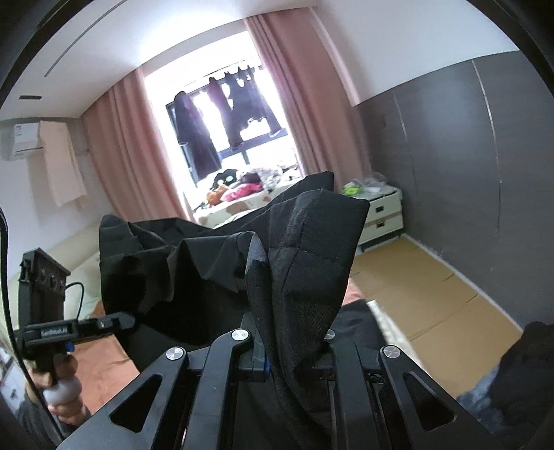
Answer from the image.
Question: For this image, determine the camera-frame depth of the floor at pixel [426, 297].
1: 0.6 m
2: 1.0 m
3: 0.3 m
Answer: 2: 1.0 m

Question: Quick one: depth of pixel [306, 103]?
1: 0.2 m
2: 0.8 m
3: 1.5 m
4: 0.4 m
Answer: 3: 1.5 m

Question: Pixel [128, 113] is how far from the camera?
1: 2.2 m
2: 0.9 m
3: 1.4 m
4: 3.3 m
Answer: 3: 1.4 m

